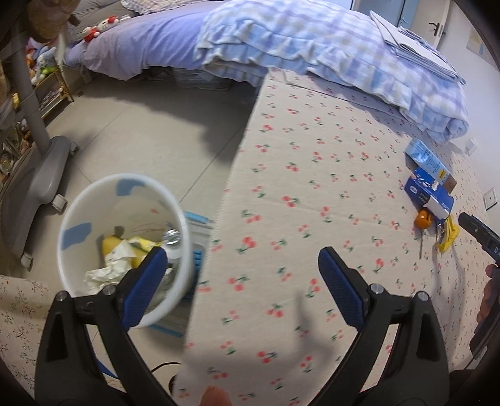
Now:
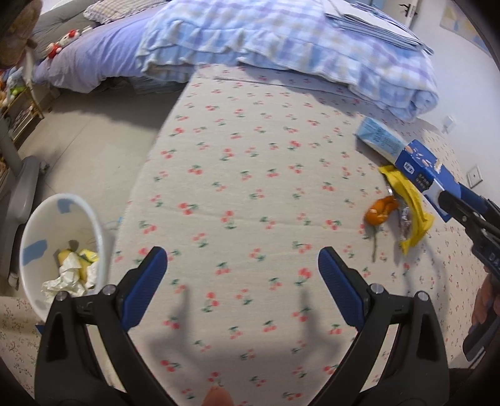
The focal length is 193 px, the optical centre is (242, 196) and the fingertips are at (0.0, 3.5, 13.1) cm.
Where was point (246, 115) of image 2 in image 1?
[324, 124]
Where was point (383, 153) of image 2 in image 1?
[428, 171]
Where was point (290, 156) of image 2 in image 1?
[362, 165]
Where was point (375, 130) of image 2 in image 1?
[423, 151]
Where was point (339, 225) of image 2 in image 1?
[399, 226]
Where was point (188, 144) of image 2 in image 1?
[280, 141]
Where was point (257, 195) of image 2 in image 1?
[344, 195]
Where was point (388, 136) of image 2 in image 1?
[431, 157]
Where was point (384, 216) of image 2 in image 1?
[429, 221]
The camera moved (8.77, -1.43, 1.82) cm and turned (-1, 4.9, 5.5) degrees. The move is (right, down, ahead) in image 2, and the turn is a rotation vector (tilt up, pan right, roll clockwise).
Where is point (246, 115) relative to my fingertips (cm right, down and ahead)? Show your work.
In image 1: (324, 124)
Lens distortion: too large to triangulate
Depth by eye: about 25.4 cm
Right of the camera: about 0.5 cm
Down from the camera: about -11.4 cm
Offset = (right, down, depth) - fingertips = (0.5, -11.4, 25.4) - (0.0, 3.5, 13.1) = (0.5, -14.9, 12.3) cm
Is that point where the fingertips would close? no
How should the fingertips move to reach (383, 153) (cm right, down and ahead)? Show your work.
In image 1: (428, 171)
Lens distortion: too large to triangulate
Depth by eye: about 21.9 cm
Right of the camera: about 20.5 cm
Down from the camera: about -6.2 cm
Offset = (right, down, depth) - fingertips = (20.5, -6.2, 21.9) - (0.0, 3.5, 13.1) = (20.5, -9.7, 8.8) cm
Is that point where the fingertips would close? no
